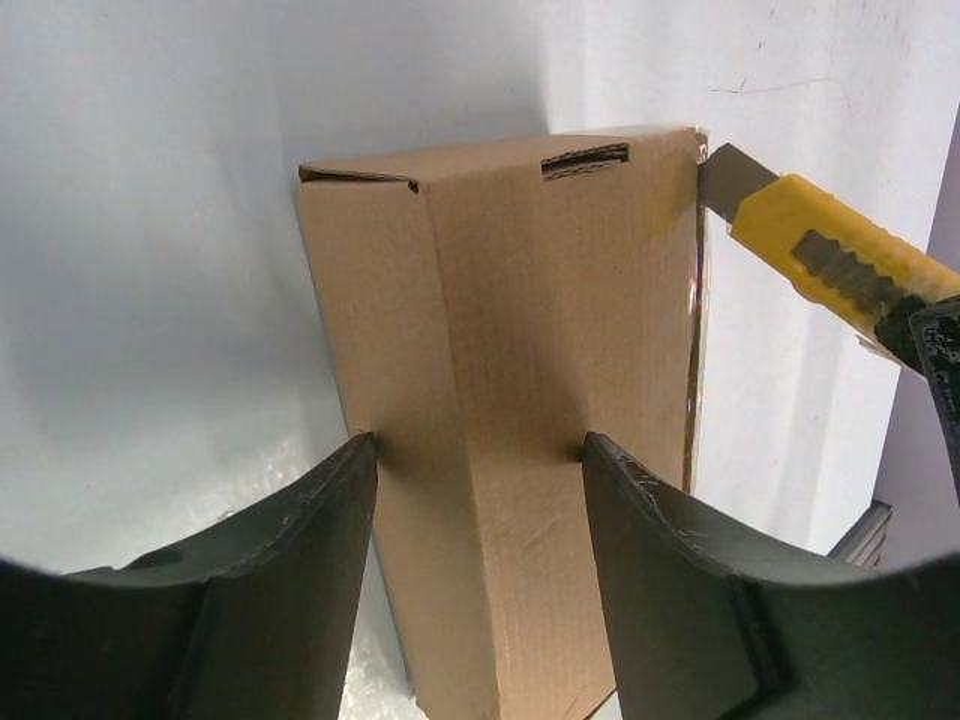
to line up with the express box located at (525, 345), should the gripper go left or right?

right

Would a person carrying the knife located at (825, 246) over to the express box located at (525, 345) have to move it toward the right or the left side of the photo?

left

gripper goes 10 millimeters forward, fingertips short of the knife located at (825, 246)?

yep

